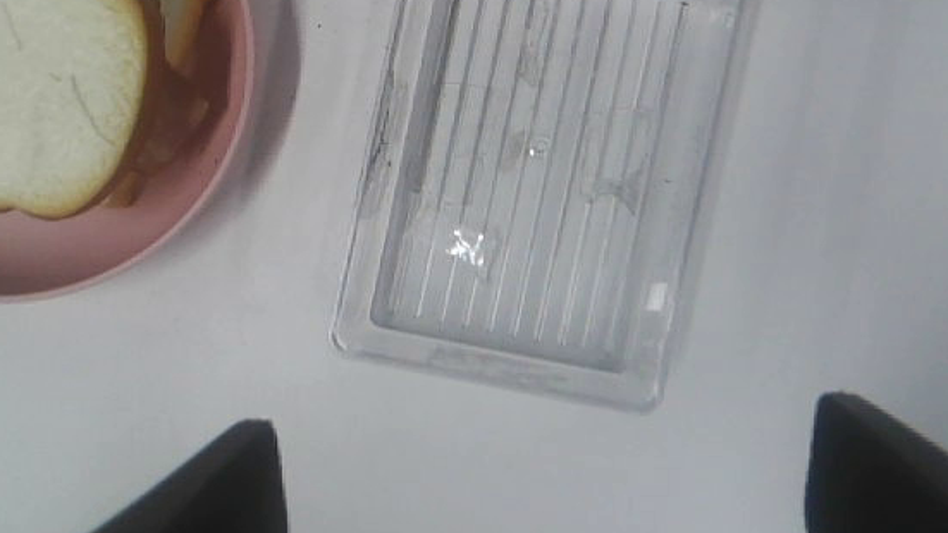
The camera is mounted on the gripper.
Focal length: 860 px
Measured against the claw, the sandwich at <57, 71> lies left.
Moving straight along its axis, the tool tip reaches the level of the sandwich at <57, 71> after 0.225 m.
